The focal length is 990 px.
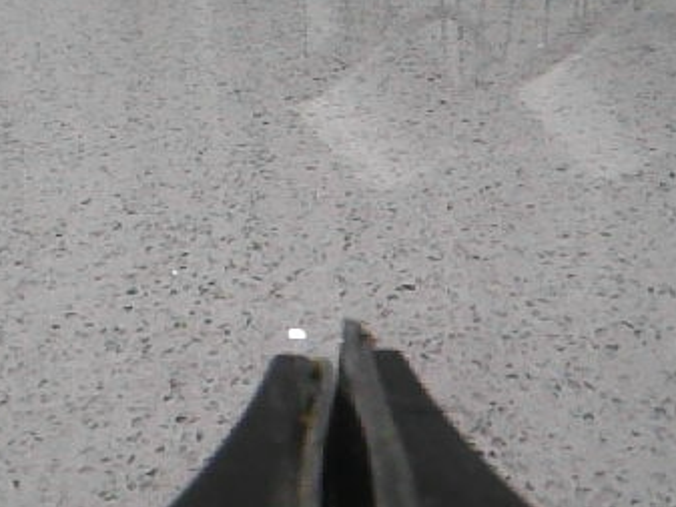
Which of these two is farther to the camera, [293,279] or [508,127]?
[508,127]

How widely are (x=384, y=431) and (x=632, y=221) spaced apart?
0.695ft

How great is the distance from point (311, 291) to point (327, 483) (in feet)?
0.534

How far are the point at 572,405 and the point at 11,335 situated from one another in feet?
0.443

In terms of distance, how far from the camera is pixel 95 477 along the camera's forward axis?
0.205m

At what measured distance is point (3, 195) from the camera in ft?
1.013

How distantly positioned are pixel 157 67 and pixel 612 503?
0.270 m

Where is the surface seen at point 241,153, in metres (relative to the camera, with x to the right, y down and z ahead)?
(-0.032, -0.034, 0.329)

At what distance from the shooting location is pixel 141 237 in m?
0.284

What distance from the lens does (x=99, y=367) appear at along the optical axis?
235 millimetres

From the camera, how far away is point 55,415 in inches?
8.69

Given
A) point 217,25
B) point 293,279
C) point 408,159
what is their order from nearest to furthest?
point 293,279 → point 408,159 → point 217,25

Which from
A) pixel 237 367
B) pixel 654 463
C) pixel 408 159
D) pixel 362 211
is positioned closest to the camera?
pixel 654 463

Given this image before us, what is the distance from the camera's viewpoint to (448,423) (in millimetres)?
94

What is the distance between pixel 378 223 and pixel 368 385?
187mm

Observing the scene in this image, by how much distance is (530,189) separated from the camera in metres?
0.304

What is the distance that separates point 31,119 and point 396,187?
143 millimetres

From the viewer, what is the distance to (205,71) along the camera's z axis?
15.48 inches

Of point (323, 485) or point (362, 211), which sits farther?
point (362, 211)

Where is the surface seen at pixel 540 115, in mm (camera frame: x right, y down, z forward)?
(72, -49, 349)

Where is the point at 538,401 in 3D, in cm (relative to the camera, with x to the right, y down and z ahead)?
(4.4, 3.2, 22.1)

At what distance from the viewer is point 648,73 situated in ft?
1.253

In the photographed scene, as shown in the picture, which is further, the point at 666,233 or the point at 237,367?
the point at 666,233
